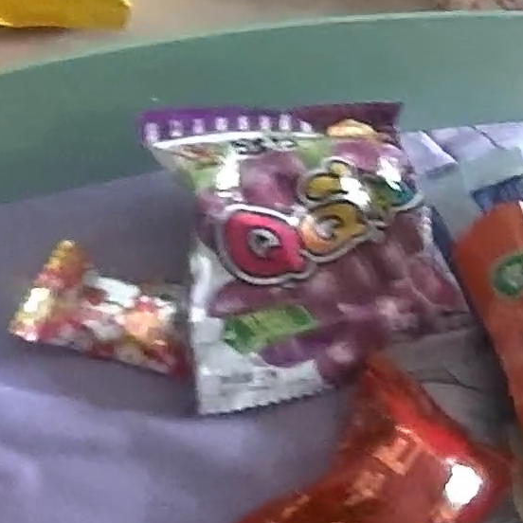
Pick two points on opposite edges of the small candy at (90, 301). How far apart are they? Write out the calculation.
True size ≈ 4.8 cm
Edge pixels: (29, 287), (184, 324)
Apparent size = √((184 - 29)² + (324 - 287)²) = 159 px
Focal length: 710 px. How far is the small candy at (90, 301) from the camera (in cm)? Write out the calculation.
Depth = focal length × true size / apparent size = 710 × 4.8 / 159 = 21.4 cm
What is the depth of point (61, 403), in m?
0.201
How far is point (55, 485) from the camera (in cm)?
18.9
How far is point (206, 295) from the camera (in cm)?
20.8
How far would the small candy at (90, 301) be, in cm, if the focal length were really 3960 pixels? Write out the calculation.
Depth = focal length × true size / apparent size = 3960 × 4.8 / 159 = 119.5 cm
